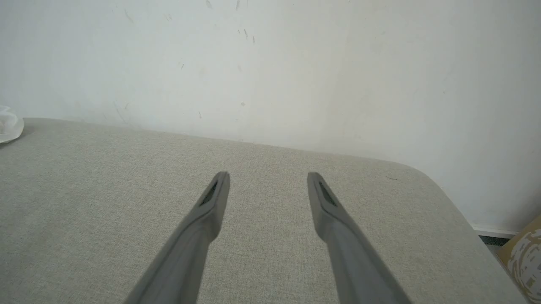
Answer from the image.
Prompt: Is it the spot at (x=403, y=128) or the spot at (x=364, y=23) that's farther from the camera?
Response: The spot at (x=403, y=128) sits farther back.

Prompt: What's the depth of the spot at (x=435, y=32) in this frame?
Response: Maybe 0.392 m.

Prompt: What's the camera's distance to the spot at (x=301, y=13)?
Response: The depth is 0.414 m.

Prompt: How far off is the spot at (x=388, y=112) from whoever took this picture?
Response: Around 0.496 m.

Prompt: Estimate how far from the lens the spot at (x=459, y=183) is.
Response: Its depth is about 0.574 m.

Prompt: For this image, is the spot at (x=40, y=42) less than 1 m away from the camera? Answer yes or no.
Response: yes

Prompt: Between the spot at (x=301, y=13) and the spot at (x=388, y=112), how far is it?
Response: They're about 0.301 m apart.

